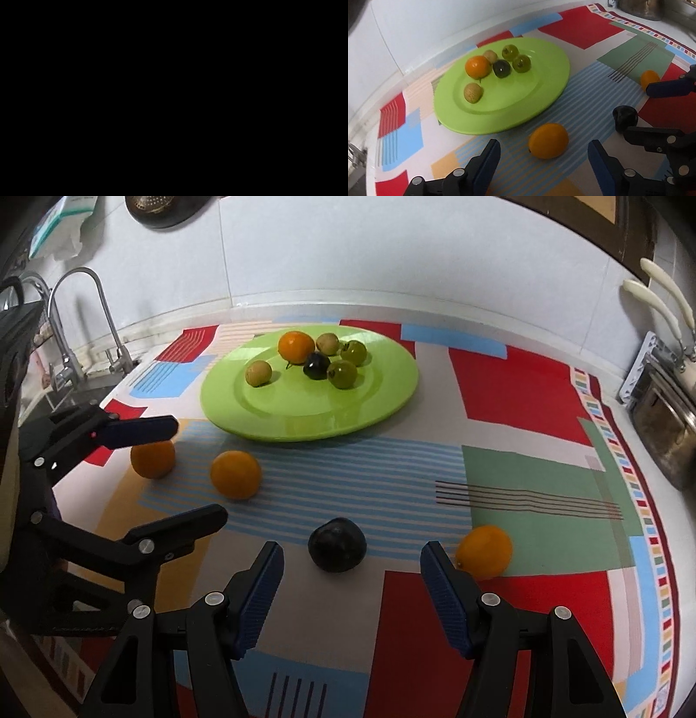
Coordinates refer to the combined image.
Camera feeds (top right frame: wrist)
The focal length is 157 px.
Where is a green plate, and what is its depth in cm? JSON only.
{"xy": [520, 103], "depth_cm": 18.5}
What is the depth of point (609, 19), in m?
0.40
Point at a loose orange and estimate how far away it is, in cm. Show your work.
Pixel: (548, 140)
Edge pixels: (527, 146), (568, 136)
Apparent size = √((568 - 527)² + (146 - 136)²) = 42 px
Actual size ≈ 3.8 cm
Distance = focal length · actual size / apparent size = 157 · 3.8 / 42 = 14.2 cm
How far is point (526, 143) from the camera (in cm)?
16.0
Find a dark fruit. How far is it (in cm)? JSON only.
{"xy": [501, 68], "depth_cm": 22.2}
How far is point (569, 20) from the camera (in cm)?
38.2
